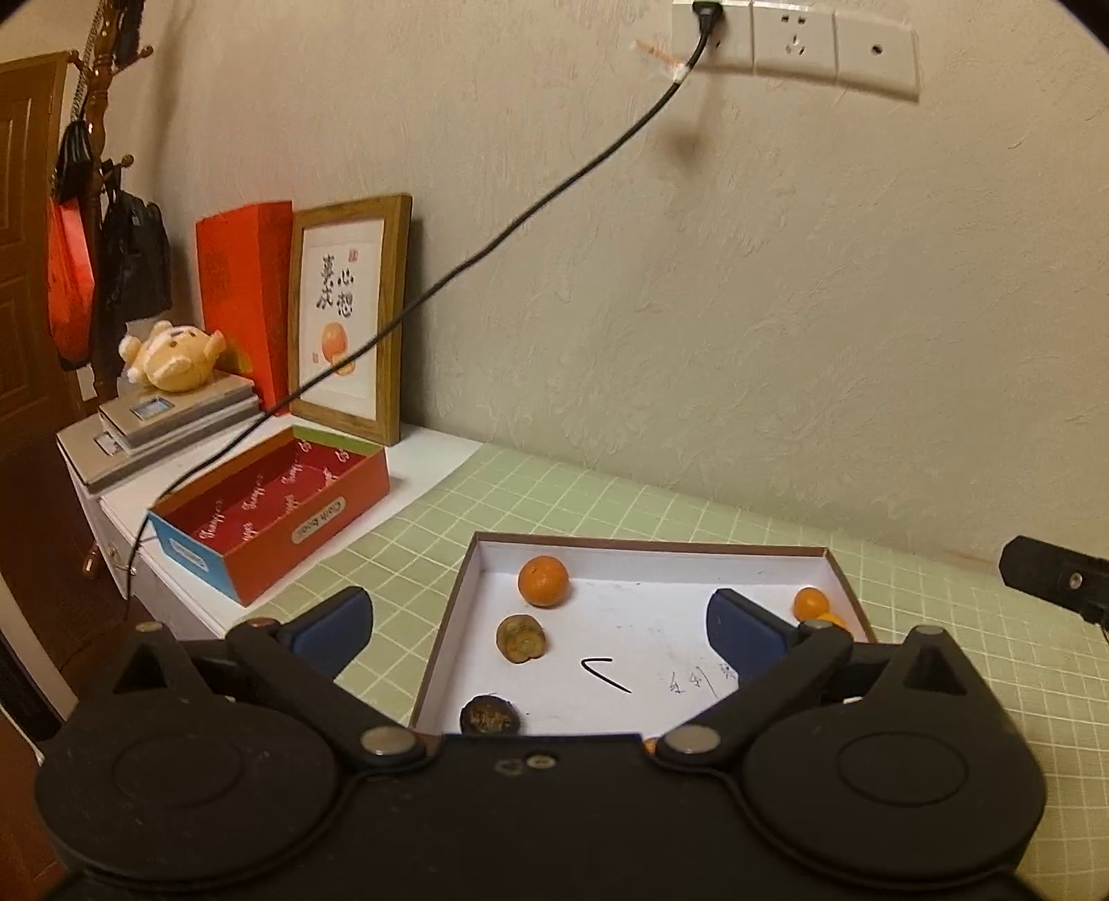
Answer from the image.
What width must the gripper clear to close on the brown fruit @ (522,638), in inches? 1.5 inches
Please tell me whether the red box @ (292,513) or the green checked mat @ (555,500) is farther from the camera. the green checked mat
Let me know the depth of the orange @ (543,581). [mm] 420 millimeters
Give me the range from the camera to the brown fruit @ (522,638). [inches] 14.8 inches
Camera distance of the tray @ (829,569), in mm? 418 millimeters
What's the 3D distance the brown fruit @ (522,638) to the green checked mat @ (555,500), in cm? 22.7 centimeters
